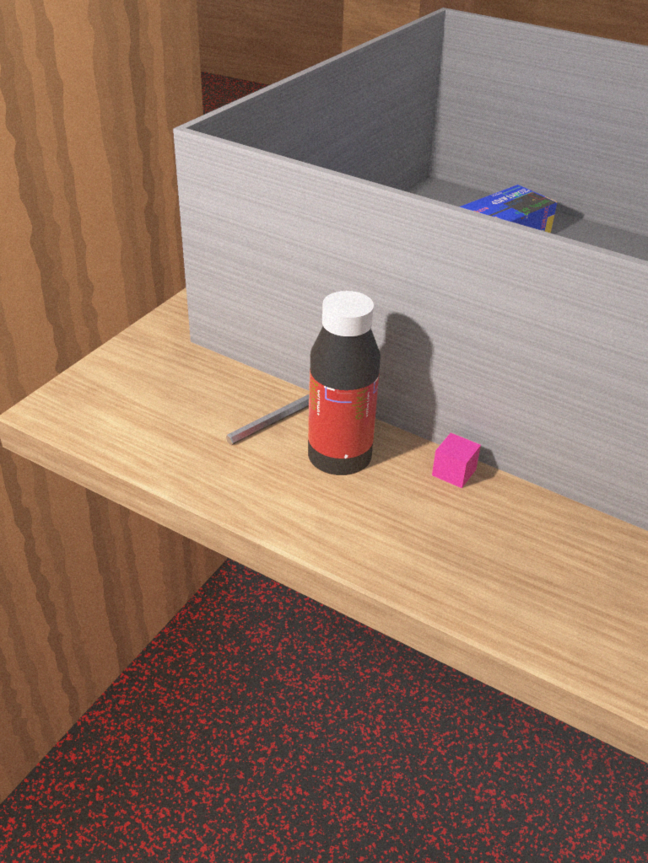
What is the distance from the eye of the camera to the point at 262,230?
0.58 m

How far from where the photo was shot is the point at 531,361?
0.52m

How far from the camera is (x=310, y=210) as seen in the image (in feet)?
1.80

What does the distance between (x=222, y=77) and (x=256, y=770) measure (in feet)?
11.37

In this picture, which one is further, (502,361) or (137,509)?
(137,509)

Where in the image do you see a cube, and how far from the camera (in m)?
[456, 460], 0.553 m

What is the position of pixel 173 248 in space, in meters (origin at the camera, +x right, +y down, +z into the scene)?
(-0.214, -0.261, 1.230)

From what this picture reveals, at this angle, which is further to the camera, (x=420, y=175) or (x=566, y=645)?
(x=420, y=175)

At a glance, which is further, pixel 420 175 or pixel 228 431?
pixel 420 175

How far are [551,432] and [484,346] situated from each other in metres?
0.07

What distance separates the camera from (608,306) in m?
0.47

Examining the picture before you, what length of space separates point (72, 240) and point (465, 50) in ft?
1.67

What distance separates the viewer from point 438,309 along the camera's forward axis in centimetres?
53.6

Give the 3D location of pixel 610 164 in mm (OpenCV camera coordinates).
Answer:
(273, -255, 826)

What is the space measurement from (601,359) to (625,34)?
323.0 cm

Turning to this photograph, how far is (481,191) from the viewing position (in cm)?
91.2

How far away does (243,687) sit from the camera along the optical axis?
1.52m

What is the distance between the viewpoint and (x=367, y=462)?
1.886ft
